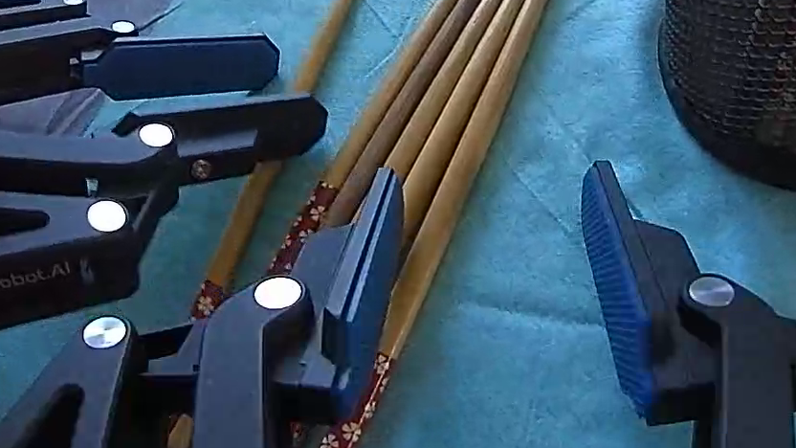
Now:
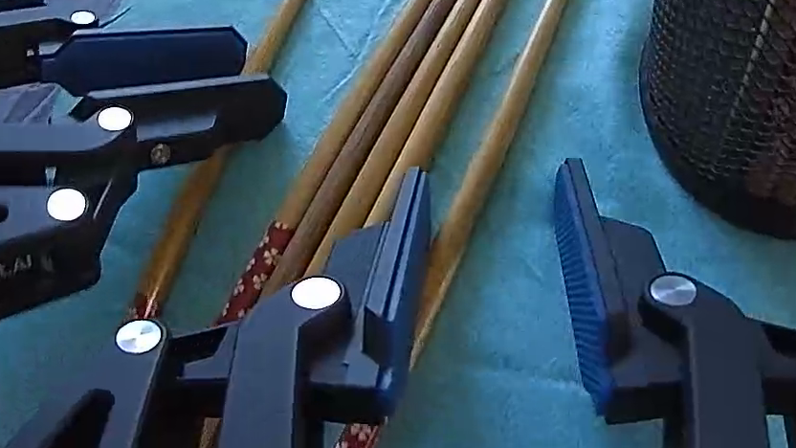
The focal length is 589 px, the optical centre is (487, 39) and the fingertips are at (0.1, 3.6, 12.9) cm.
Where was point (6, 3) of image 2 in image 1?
[50, 14]
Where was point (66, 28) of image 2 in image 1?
[107, 36]
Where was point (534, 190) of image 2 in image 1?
[561, 150]
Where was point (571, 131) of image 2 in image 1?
[596, 98]
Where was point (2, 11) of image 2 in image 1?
[46, 23]
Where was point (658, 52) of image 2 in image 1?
[673, 21]
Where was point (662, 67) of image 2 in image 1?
[676, 35]
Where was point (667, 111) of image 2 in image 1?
[682, 73]
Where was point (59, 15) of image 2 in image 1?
[101, 25]
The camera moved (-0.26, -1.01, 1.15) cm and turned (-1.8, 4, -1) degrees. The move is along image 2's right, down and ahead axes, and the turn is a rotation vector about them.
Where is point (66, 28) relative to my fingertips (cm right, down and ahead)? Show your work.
In image 1: (107, 36)
Lens distortion: too large to triangulate
Estimated depth: about 12.0 cm
Right of the camera: about -10.6 cm
Down from the camera: about -0.3 cm
From the fingertips = (right, down, depth) - fingertips = (-10.6, -0.3, 12.0) - (0.1, 3.6, 12.9) = (-10.7, -3.9, -0.9) cm
Between the fingers? no
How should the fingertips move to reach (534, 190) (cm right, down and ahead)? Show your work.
In image 1: (561, 150)
Lens distortion: small
With the camera's turn undone = (561, 150) rotated by (1.8, -4, 1) degrees = (517, 131)
Shift in y = 131 - 190 = -59 px
Pixels from centre = 131 - 39 = 92 px
Depth = (focal length * move down - pixels from centre * move ahead) / shift = (589 * (-1.01) - 92 * 1.15) / (-59) = (-594.89 - 105.8) / (-59) = -700.69 / (-59) = 11.9 cm
Right of the camera = (x - centre x) * depth / focal length = (534 - 487) * 11.9 / 589 = 0.9 cm
Down from the camera = (y - centre y) * depth / focal length = (190 - 39) * 11.9 / 589 = 3.1 cm
From the fingertips = (right, down, depth) - fingertips = (0.9, 3.1, 11.9) - (0.1, 3.6, 12.9) = (0.8, -0.5, -1.0) cm
Between the fingers? yes
